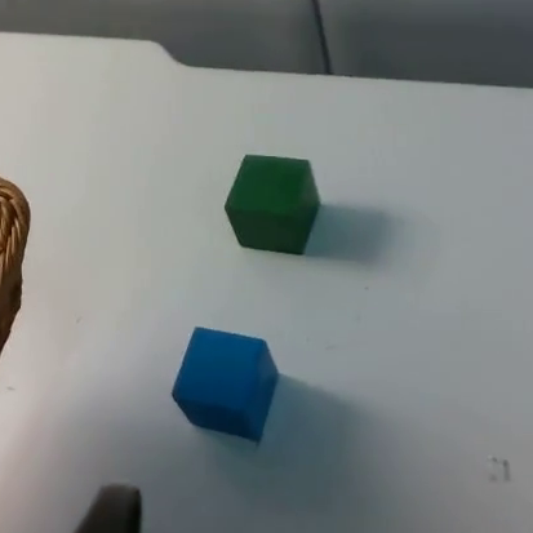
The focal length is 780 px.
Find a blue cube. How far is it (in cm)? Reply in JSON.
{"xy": [227, 377], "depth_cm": 48.5}
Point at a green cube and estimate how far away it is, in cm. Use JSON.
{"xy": [272, 200], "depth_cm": 54.8}
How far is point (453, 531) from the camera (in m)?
0.447
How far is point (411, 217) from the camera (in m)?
0.568
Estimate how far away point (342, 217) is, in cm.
58.5
